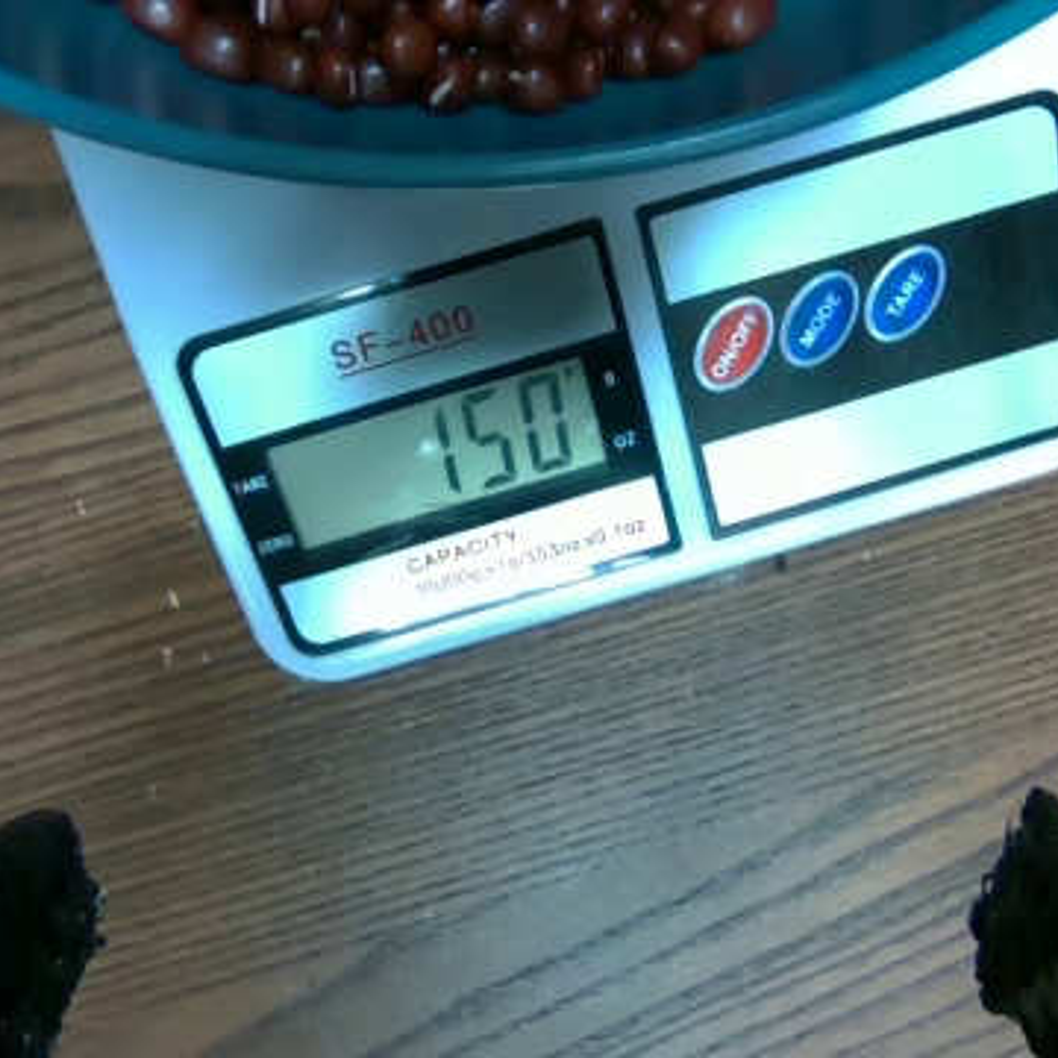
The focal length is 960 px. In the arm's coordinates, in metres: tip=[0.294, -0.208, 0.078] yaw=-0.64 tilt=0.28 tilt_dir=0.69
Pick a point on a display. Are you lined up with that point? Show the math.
Display: at (468, 445)
Going straight down, the gripper lands at: (523, 625)
Offset right in the picture ≈ -0.010 m
Offset up in the picture ≈ 0.036 m
Picture right, in the arm's axes = (cos(yaw), sin(yaw)) = (cos(-0.64), sin(-0.64)) = (0.802, -0.597)
Picture up, in the arm's axes = (-sin(yaw), cos(yaw)) = (0.597, 0.802)
Move = offset right · picture right + offset up · picture up = -0.010 · (0.802, -0.597) + 0.036 · (0.597, 0.802) = (0.013, 0.035) m
New position = tip + move = (0.294, -0.208) + (0.013, 0.035) = (0.307, -0.173) m
Length of the move = √(0.013² + 0.035²) = 0.037 m
Lined up (within 0.02 m)? 0.037 ≥ 0.02, so no
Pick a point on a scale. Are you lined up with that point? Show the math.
Scale: at (533, 398)
Going straight down, the gripper lands at: (523, 625)
Offset right in the picture ≈ 0.000 m
Offset up in the picture ≈ 0.044 m
Picture right, in the arm's axes = (cos(yaw), sin(yaw)) = (cos(-0.64), sin(-0.64)) = (0.802, -0.597)
Picture up, in the arm's axes = (-sin(yaw), cos(yaw)) = (0.597, 0.802)
Move = offset right · picture right + offset up · picture up = 0.000 · (0.802, -0.597) + 0.044 · (0.597, 0.802) = (0.026, 0.035) m
New position = tip + move = (0.294, -0.208) + (0.026, 0.035) = (0.320, -0.173) m
Length of the move = √(0.026² + 0.035²) = 0.044 m
Lined up (within 0.02 m)? 0.044 ≥ 0.02, so no
